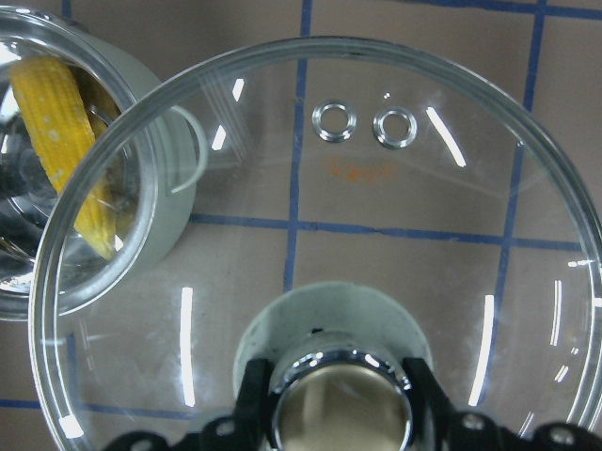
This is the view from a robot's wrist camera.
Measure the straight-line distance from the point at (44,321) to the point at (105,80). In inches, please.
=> 8.5 inches or so.
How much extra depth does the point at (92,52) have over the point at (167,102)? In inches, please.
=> My estimate is 5.5 inches.
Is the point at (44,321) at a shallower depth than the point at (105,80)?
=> Yes.
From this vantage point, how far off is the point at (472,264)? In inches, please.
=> 18.9 inches from the camera.
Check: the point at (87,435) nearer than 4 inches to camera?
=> No.
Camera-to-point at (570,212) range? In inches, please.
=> I'd say 7.6 inches.
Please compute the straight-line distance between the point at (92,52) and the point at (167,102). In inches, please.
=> 7.4 inches
